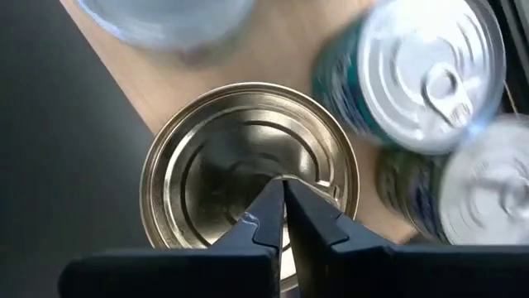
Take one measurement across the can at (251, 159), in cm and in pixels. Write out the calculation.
Actual span: about 9.3 cm
Edges: (141, 181), (348, 140)
Apparent span = sqrt((348 - 141)^2 + (181 - 140)^2) = 211 px
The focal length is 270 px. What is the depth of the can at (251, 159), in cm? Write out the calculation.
Distance = focal length * actual span / apparent span = 270 * 9.3 / 211 = 11.9 cm
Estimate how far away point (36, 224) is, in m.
0.214
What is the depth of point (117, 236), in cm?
22.5
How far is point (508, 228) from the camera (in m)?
0.161
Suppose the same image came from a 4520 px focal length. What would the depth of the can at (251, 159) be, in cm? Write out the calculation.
Distance = focal length * actual span / apparent span = 4520 * 9.3 / 211 = 199.2 cm
